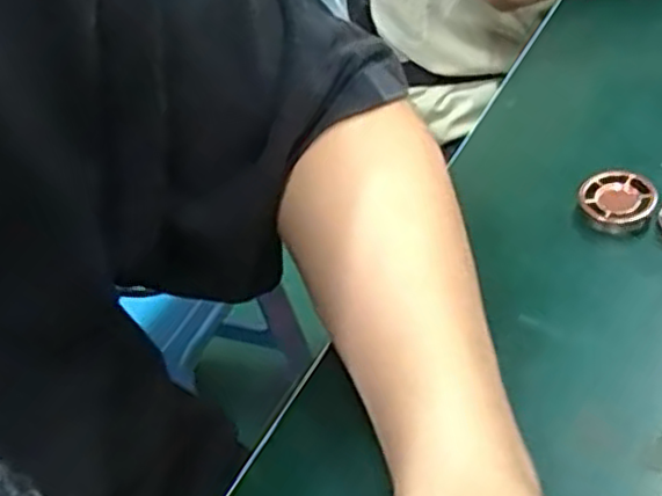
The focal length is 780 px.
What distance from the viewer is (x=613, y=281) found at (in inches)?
14.33

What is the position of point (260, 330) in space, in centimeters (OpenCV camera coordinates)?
(-10.0, 13.0, 123.9)

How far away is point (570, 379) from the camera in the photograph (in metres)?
0.321

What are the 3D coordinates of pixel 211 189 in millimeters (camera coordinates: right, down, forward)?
(-47, -23, 347)

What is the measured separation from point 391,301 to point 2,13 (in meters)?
0.143

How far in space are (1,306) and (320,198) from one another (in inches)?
4.93

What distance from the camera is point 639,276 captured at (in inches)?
14.36

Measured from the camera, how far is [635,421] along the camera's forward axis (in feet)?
0.986

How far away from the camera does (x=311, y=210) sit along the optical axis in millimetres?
340

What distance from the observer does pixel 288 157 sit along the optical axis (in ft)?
1.129

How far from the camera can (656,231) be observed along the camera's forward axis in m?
0.380

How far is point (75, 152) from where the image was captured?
0.949 feet

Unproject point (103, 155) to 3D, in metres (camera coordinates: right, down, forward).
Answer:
(-0.076, -0.031, 0.300)

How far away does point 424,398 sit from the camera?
0.816 ft

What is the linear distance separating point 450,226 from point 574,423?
0.097 meters
